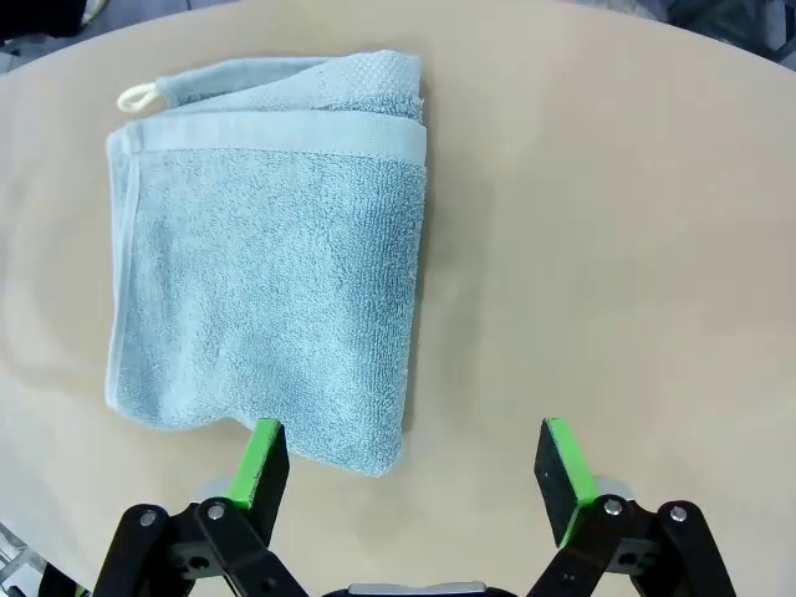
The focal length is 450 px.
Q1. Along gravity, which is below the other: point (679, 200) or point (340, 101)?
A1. point (679, 200)

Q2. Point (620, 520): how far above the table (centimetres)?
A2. 13.1 centimetres

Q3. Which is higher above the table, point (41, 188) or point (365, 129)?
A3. point (365, 129)

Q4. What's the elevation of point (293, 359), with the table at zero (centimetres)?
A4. 1.6 centimetres

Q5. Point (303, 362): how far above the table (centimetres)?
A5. 1.7 centimetres

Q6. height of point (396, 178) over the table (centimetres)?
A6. 2.3 centimetres

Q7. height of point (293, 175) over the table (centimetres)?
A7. 1.8 centimetres

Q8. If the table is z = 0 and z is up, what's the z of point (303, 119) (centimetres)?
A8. 2.2 centimetres

